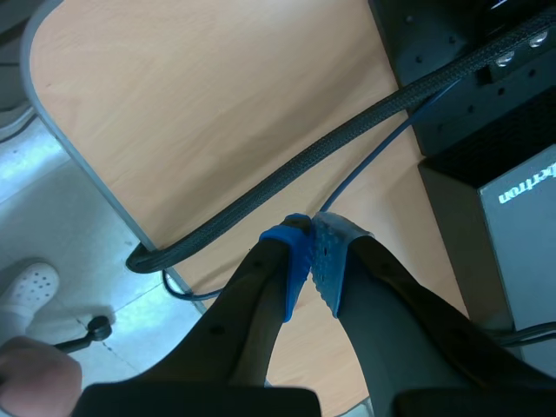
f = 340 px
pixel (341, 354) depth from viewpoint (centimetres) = 36.9
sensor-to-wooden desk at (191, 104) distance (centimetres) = 24.8
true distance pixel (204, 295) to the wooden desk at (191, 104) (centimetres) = 16.1
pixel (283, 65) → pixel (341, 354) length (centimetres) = 29.4
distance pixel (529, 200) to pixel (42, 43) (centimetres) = 34.9
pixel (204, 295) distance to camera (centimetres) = 30.1
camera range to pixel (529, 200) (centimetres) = 24.6
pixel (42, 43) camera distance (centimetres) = 21.7
